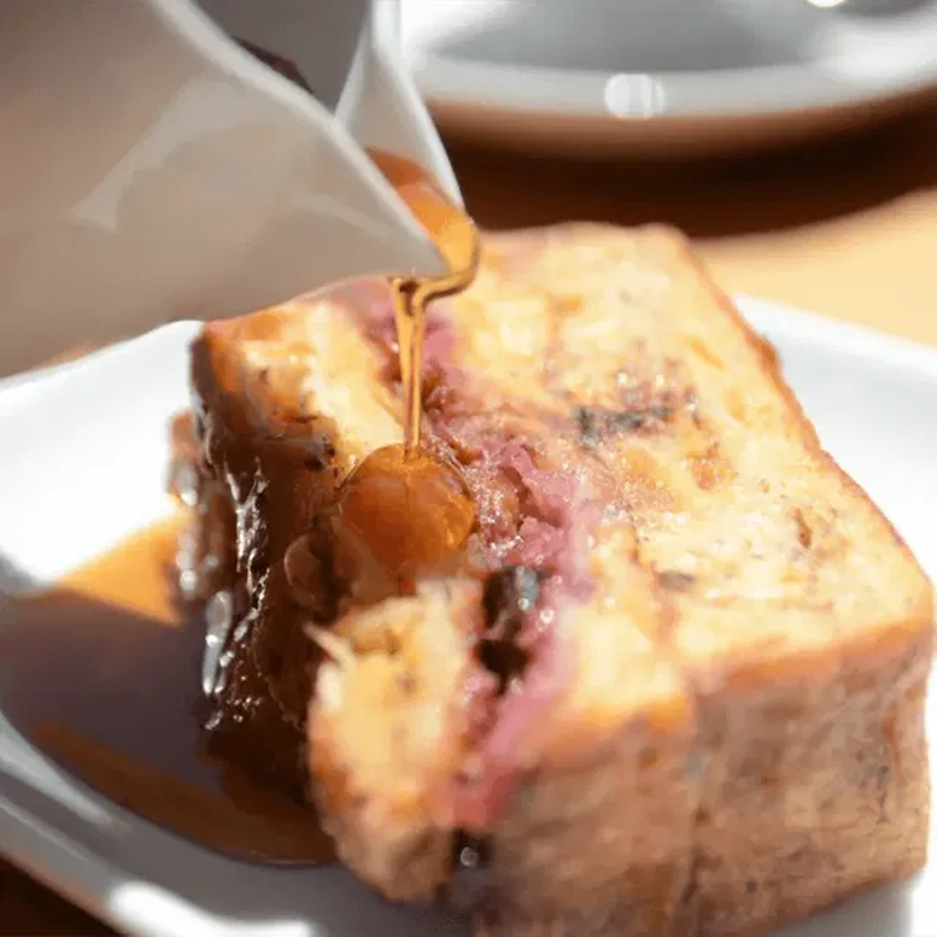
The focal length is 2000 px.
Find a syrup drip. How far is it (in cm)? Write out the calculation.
Location: (412, 475)
Endpoints: (403, 580), (423, 170)
Apparent size = √((423 − 403)² + (580 − 170)²) = 410 px
Real size ≈ 6.0 cm
Depth = focal length × real size ÷ apparent size = 2000 × 6.0 ÷ 410 = 29.3 cm
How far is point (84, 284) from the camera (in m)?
0.273
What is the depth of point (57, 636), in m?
0.332
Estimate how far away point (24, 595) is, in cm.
33.9
